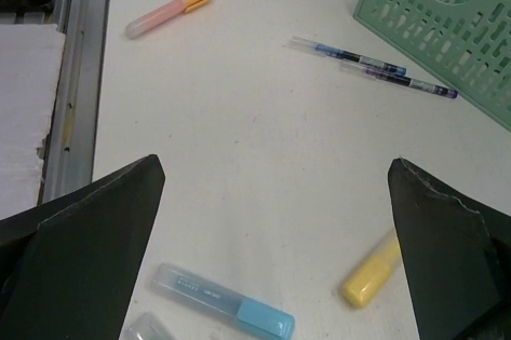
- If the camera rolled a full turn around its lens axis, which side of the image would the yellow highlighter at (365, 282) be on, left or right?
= right
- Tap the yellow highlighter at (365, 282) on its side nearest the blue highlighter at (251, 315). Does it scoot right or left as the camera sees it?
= right
